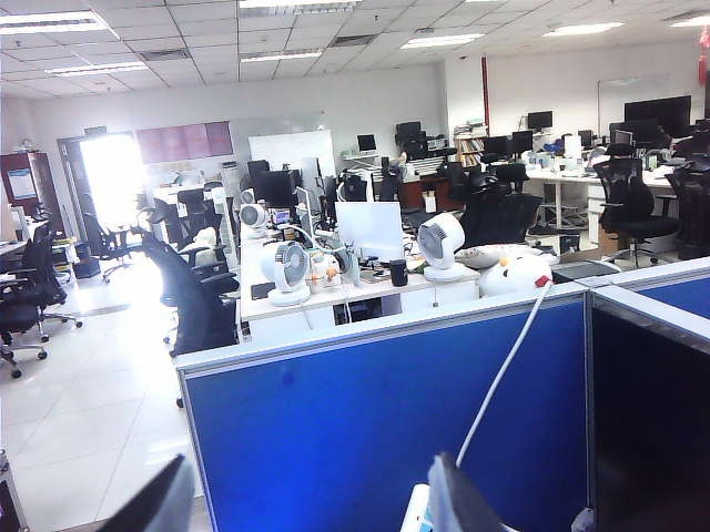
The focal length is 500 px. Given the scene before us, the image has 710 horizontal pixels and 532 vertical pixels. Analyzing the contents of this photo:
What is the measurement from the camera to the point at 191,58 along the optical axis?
5.606 meters

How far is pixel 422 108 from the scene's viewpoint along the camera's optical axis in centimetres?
632.2

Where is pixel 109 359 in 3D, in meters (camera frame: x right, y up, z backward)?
(-1.937, -0.734, -3.893)

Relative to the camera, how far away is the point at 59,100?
581.9 centimetres

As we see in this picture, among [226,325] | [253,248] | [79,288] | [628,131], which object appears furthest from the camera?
[79,288]

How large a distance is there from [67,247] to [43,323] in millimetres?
957

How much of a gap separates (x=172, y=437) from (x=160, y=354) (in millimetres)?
1277

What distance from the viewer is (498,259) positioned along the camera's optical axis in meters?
2.437

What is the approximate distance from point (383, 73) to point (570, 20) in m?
2.168

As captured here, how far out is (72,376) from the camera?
3.662 m

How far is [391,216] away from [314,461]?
6.226ft

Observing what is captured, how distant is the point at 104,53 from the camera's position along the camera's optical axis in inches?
203.93

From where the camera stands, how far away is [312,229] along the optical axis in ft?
9.290

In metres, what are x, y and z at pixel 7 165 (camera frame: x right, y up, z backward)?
(-3.835, 1.068, -5.471)

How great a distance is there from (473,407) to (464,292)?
5.470 ft

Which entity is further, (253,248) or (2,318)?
(2,318)

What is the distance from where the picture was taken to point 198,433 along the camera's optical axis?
665 mm

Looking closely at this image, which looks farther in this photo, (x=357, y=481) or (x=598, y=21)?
(x=598, y=21)

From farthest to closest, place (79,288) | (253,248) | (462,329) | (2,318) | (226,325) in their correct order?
(79,288)
(2,318)
(253,248)
(226,325)
(462,329)

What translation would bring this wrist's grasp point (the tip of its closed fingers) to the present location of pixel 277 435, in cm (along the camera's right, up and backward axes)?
(-10.6, -19.7, -59.7)

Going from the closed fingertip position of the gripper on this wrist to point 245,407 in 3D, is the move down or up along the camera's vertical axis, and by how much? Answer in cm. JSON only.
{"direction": "down", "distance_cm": 15.4}

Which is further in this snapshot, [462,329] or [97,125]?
[97,125]

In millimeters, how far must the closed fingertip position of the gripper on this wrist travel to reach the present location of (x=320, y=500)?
703

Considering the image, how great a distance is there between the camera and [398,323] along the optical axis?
2.341 ft

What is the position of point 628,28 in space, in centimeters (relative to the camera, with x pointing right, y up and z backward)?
(302.1, 267.3, -572.5)

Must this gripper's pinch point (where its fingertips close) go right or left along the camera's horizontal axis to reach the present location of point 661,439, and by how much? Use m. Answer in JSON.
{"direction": "right", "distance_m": 0.370}

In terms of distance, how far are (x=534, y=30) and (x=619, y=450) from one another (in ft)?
19.991
